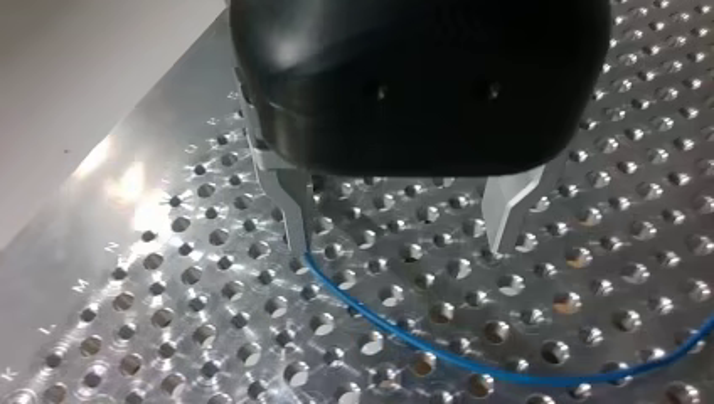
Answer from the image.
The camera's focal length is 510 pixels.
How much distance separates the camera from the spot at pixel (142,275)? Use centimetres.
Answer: ~21.5 centimetres
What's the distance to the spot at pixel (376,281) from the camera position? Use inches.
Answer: ~7.9 inches
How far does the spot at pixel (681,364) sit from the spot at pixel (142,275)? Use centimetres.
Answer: ~20.4 centimetres
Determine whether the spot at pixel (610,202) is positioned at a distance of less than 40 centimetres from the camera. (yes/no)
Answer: yes
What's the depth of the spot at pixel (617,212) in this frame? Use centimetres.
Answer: ~20.6 centimetres
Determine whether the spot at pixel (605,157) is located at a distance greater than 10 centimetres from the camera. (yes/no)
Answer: yes
